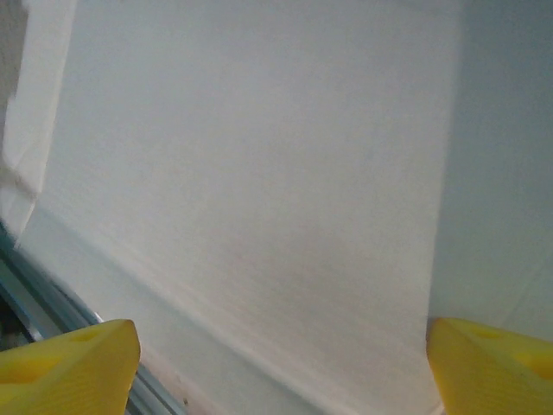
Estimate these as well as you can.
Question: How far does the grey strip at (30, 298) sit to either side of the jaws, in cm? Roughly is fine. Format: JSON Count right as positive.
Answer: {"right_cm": -17}

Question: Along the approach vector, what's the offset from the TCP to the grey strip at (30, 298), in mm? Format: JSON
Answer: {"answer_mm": 104}

